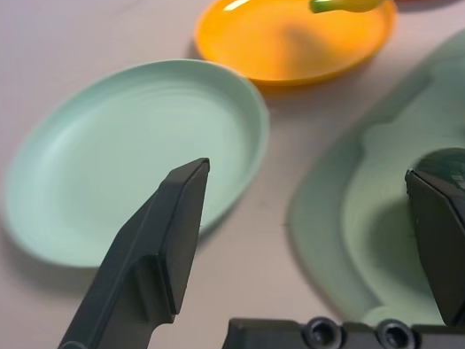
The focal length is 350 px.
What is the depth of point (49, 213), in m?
0.25
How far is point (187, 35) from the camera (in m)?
0.41
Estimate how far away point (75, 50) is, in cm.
42.6
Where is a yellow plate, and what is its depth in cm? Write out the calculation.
Position in the image: (279, 28)
Endpoints: (194, 43), (396, 14)
Size in the image = √((396 − 194)² + (43 − 14)²) = 204 px
Real size ≈ 20.0 cm
Distance from the camera = focal length × real size / size in the image = 350 × 20.0 / 204 = 34.3 cm
